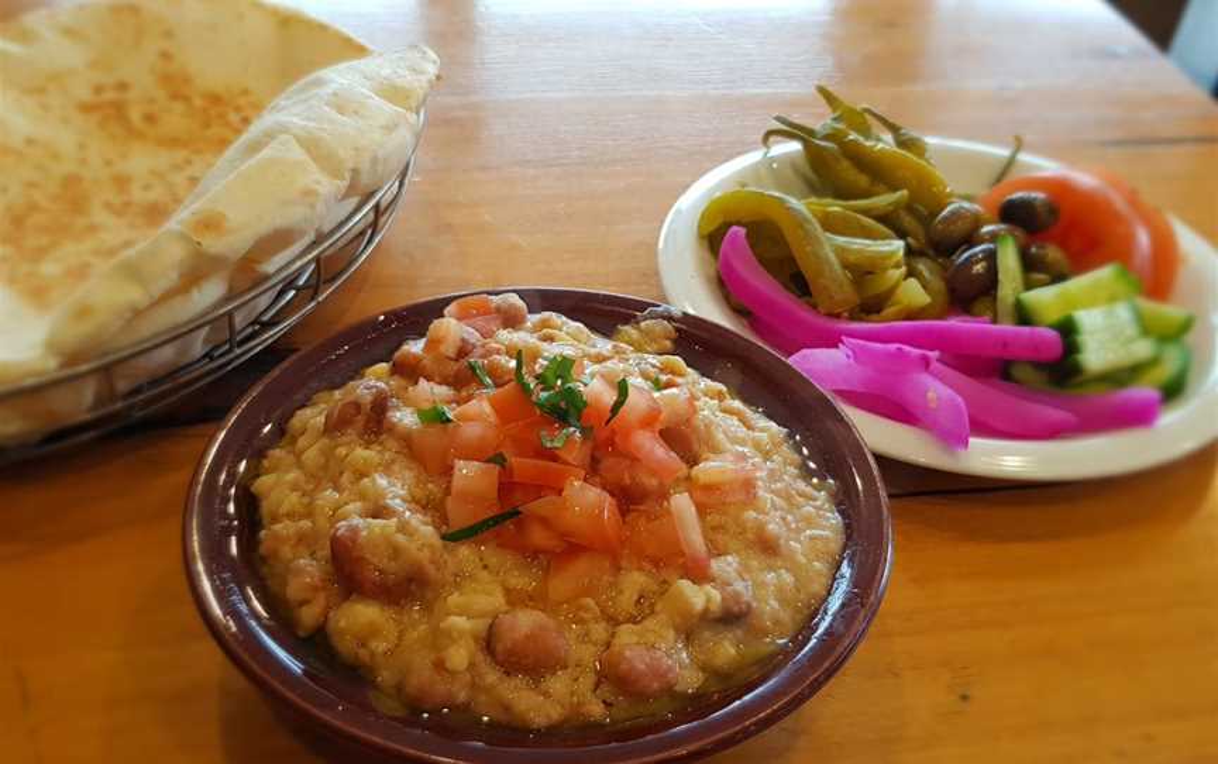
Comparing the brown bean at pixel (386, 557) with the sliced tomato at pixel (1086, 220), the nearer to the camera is the brown bean.
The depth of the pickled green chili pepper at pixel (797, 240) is 49.5 centimetres.
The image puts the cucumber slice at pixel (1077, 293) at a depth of 48.6 centimetres.
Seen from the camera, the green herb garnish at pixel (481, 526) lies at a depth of 35.7 centimetres.
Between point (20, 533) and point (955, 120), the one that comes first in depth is point (20, 533).
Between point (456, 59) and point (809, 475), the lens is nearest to point (809, 475).
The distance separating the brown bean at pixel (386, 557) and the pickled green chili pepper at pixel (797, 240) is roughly 19.5 centimetres.
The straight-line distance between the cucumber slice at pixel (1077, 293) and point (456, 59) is 26.1 centimetres.
